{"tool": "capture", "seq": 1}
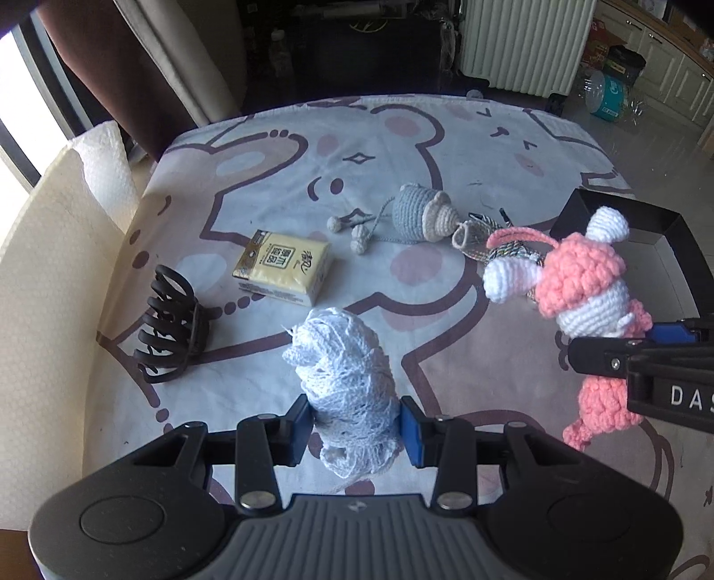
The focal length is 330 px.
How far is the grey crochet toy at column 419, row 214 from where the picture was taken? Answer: 26.4 centimeters.
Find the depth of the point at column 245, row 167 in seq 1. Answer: 36.7 centimeters.
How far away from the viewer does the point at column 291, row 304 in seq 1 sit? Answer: 28.1 centimeters.
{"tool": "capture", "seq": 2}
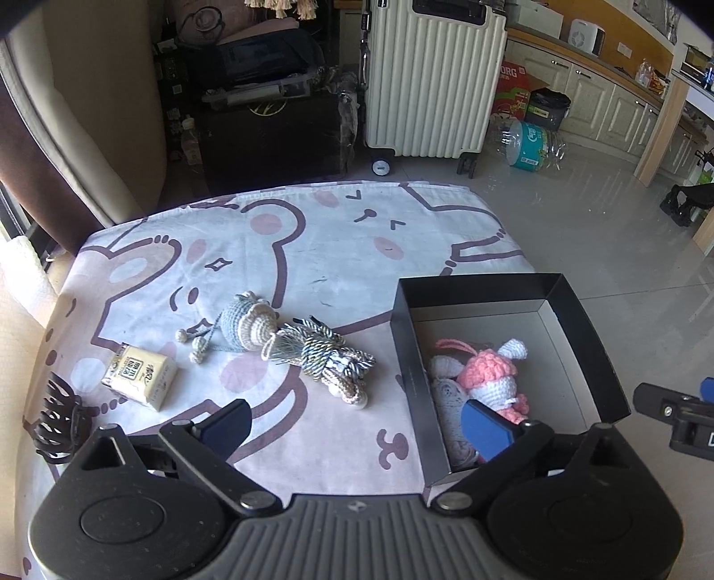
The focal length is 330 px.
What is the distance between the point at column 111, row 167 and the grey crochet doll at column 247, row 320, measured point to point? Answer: 41.2 centimeters.
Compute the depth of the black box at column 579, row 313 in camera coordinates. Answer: 29.6 centimeters.
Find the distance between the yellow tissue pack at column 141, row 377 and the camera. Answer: 27.3 centimeters.
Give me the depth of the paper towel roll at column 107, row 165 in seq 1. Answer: 28.8 centimeters.
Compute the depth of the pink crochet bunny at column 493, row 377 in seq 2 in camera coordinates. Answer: 26.0 centimeters.
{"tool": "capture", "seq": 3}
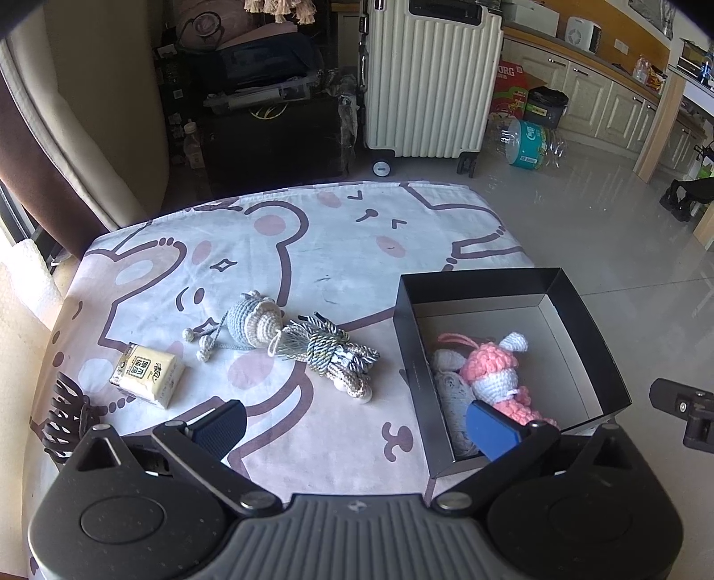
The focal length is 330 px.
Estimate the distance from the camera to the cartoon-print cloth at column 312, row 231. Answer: 44.7 centimeters.
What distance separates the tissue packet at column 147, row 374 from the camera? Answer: 28.3 centimeters.
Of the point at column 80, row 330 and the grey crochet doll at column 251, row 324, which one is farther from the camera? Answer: The point at column 80, row 330.
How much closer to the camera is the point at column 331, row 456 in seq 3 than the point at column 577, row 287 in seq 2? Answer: 38.0 centimeters.
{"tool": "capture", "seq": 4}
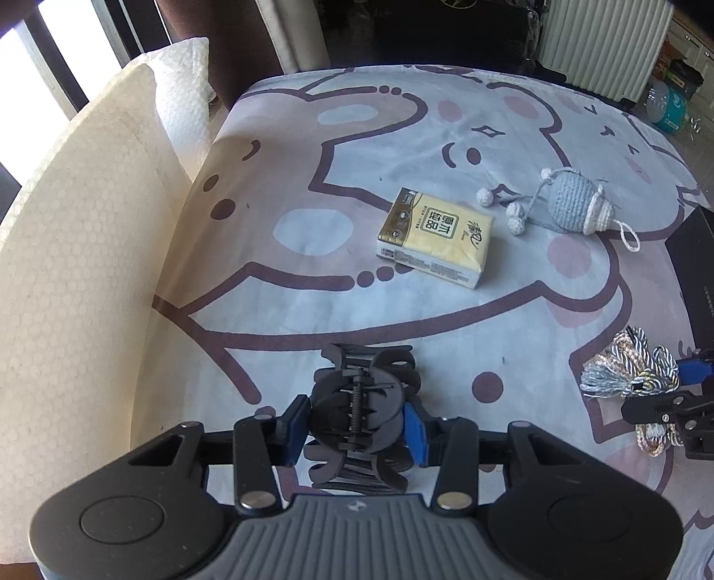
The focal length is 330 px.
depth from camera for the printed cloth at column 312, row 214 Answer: 25.9 centimeters.
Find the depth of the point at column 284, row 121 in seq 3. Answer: 65.2 centimeters.
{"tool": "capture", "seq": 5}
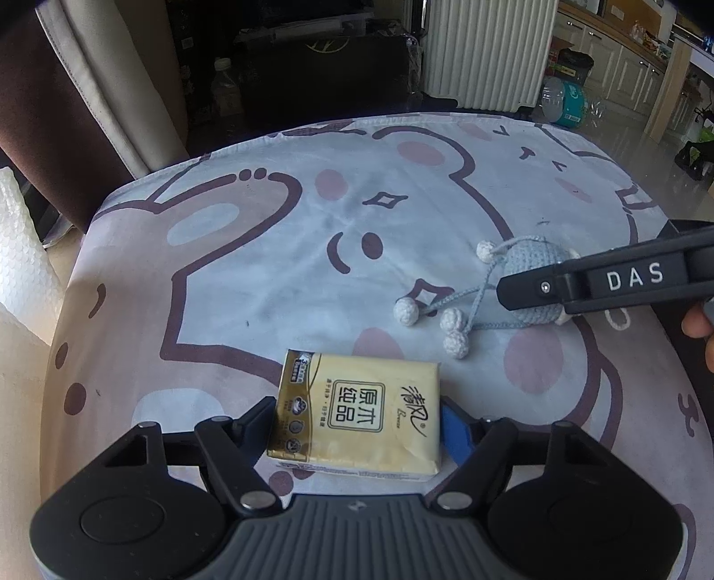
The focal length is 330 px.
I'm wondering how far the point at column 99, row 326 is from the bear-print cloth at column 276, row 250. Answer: 15.1 centimeters.
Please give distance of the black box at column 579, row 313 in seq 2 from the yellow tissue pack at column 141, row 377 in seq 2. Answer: 45.1 centimeters.
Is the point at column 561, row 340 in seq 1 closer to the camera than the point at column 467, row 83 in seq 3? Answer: Yes.
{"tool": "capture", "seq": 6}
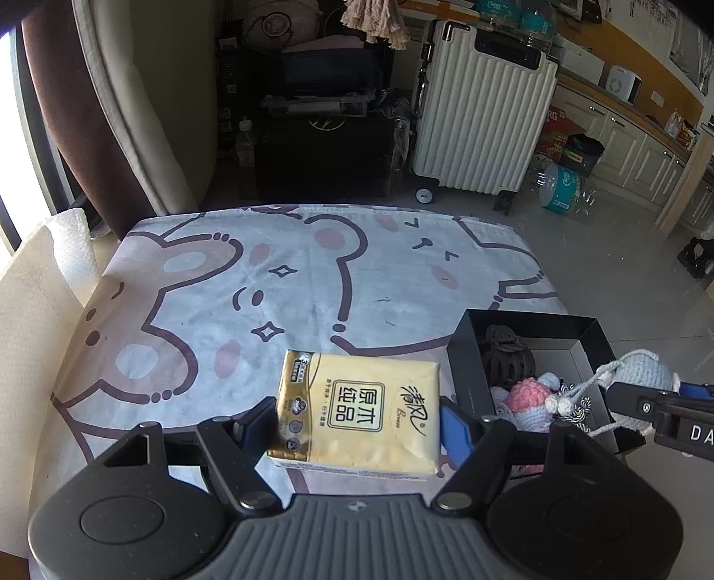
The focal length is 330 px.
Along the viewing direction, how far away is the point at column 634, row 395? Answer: 13.3 centimeters.
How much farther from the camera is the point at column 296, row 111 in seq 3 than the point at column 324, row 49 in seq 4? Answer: 29.8 centimeters.
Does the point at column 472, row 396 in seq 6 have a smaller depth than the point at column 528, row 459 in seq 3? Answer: No.
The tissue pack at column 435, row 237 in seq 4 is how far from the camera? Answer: 21.0 centimeters.
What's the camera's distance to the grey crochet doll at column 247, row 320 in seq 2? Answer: 29.2 centimeters.
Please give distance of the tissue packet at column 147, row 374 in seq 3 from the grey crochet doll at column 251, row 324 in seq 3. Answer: 12.3 centimeters.
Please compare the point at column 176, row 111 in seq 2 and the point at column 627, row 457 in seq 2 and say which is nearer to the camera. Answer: The point at column 627, row 457 in seq 2.
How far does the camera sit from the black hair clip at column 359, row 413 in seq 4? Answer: 14.5 centimeters.
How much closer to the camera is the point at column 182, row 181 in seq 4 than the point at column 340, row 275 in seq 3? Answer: 10.6 centimeters.
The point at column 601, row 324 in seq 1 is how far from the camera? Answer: 13.2 centimeters.
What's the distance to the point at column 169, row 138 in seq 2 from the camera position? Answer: 73.9 centimeters.
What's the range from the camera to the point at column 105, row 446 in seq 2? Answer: 7.3 centimeters.
